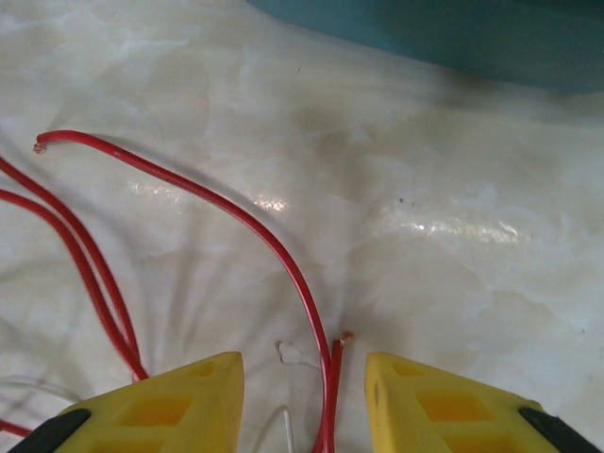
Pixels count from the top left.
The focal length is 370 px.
Along the camera's viewing axis, the surface at (292, 286) is 11.6 cm out.
From where the picture was taken, the surface at (136, 96) is about 11.4 cm away.
A string stretched from the surface at (136, 96) to the surface at (48, 241) would measure 5.6 cm.
The surface at (157, 141) is at a depth of 11.5 cm.
The Euclidean distance from the surface at (400, 413) to the surface at (292, 286) measures 5.7 cm.
Relative to the camera, the surface at (524, 242) sits at a depth of 10.9 cm.
